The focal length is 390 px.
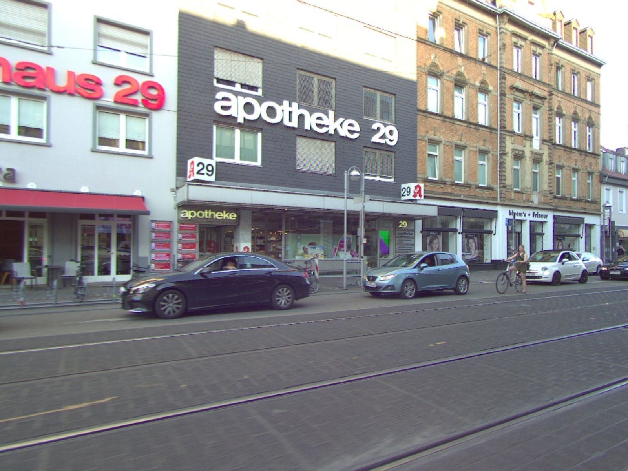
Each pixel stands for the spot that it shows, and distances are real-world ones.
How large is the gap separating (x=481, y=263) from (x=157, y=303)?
2220 centimetres

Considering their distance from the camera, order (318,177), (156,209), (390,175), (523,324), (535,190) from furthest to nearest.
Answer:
(535,190) > (390,175) > (318,177) > (156,209) > (523,324)

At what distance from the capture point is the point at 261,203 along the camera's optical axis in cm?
1544

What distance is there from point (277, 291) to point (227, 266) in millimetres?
1397

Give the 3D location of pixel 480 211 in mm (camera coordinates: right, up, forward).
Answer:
(10462, 1449, 24687)

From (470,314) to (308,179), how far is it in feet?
38.5

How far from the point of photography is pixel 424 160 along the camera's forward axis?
22.5 metres

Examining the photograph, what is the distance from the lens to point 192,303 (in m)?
8.48

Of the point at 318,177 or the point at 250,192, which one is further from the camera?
the point at 318,177

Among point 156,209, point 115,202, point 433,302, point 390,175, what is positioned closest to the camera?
point 433,302

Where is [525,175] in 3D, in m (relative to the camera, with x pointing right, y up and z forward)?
(14.80, 4.03, 27.50)

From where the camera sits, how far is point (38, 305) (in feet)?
32.2

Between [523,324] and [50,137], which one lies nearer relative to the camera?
[523,324]

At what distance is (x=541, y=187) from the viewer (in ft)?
93.5

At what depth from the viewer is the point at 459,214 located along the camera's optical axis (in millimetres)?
25045

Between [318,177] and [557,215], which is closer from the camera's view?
[318,177]

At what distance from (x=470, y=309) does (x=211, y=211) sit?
429 inches

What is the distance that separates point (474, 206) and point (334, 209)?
11.6 m

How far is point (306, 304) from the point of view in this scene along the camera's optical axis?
33.0 feet

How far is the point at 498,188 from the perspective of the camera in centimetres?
2593

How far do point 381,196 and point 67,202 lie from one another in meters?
14.3

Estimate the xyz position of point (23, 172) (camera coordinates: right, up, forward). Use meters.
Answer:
(-9.74, 2.03, 12.71)

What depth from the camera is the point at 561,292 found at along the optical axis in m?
12.1
